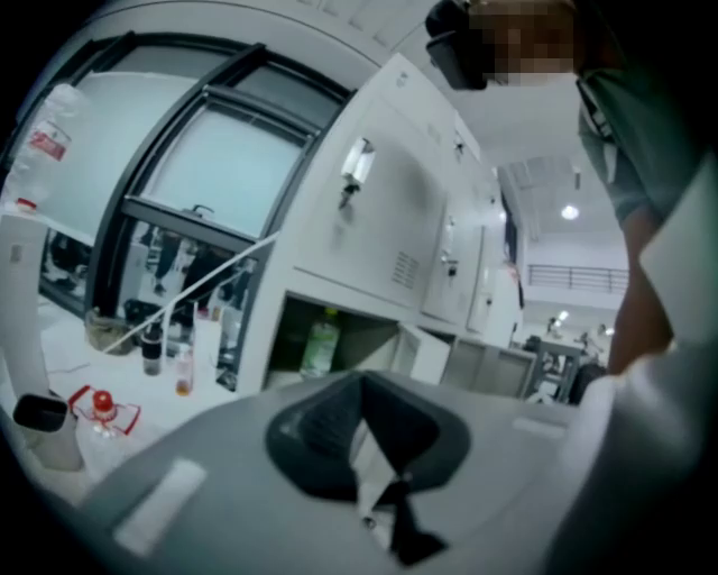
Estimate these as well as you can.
Measured in 3D, the distance from the latch located at (357, 169) to the green bottle located at (319, 344) is 36.4 centimetres.
Measured in 3D, the distance from pixel (430, 151) to pixel (213, 194) is 101.9 centimetres.
Measured in 3D, the distance from pixel (230, 249) to pixel (265, 160) is 57.3 centimetres.
